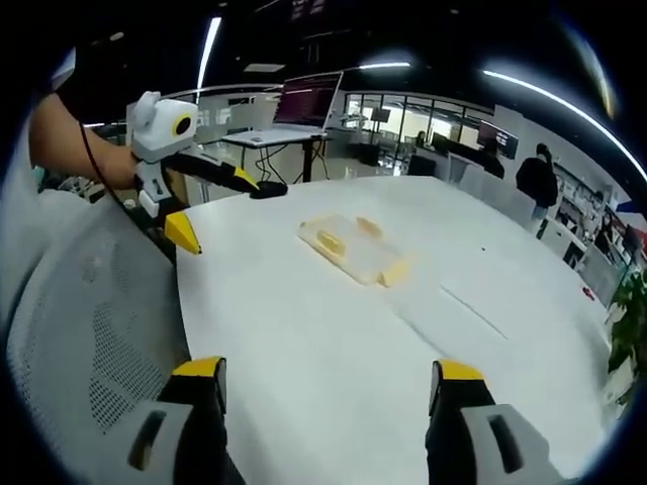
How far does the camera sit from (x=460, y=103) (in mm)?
3267

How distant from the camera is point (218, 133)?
160.06 inches

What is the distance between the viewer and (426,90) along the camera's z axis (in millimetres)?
3592

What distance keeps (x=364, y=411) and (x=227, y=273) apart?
0.248 metres

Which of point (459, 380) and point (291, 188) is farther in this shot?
point (291, 188)

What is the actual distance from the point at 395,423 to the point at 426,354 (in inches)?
3.57

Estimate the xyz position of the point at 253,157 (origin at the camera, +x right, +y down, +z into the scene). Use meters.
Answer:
(-1.225, -1.742, 3.186)

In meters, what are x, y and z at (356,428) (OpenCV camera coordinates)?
(0.027, 0.148, 0.141)

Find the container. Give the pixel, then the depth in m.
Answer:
(351, 248), 0.358 m

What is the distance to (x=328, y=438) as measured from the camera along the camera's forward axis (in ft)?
0.437

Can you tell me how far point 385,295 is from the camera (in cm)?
27.8

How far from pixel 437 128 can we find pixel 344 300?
5603 mm

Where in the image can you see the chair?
(80, 333)

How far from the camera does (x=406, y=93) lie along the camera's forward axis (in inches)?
155.10

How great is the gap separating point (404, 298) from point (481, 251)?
306mm

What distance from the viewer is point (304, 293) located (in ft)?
0.882

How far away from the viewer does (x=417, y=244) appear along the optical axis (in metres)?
0.393

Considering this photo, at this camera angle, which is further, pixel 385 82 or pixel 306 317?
pixel 385 82

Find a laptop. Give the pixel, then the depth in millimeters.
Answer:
[303, 106], 620 millimeters
